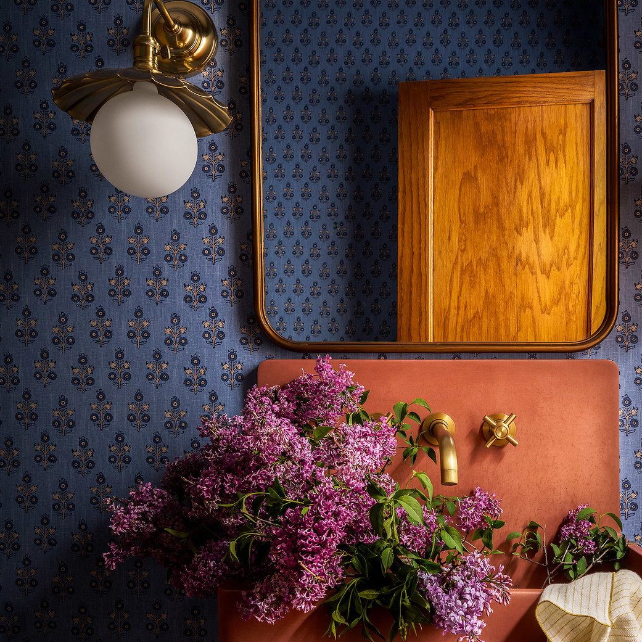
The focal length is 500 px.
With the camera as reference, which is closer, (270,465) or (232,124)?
(270,465)

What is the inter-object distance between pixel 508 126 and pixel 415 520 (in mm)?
717

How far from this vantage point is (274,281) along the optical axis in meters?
0.95

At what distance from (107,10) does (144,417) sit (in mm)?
789

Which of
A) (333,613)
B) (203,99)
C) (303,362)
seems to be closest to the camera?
(333,613)

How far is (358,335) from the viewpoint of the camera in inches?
37.3

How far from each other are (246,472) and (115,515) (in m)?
0.25

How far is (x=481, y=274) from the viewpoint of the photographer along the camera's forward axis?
931 millimetres

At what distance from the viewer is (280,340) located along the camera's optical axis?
950 millimetres

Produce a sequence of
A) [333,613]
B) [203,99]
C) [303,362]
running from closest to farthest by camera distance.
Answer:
1. [333,613]
2. [203,99]
3. [303,362]

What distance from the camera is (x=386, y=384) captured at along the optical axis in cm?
94

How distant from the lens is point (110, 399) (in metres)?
0.98

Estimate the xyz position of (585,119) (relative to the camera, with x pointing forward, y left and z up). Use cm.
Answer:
(92, -48, 37)

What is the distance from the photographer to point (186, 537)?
29.5 inches

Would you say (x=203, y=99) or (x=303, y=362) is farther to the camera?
(x=303, y=362)

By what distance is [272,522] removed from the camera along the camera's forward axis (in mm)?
636

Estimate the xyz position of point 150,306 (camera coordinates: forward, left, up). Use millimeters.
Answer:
(982, 332, 29)

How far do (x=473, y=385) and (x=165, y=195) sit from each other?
2.12 feet

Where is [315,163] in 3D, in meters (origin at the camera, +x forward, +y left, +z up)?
(0.94, 0.01, 0.30)

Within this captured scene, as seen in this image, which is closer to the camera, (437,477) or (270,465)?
(270,465)

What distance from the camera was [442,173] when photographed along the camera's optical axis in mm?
941

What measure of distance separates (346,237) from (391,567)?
0.56 m

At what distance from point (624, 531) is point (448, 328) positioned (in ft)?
1.62
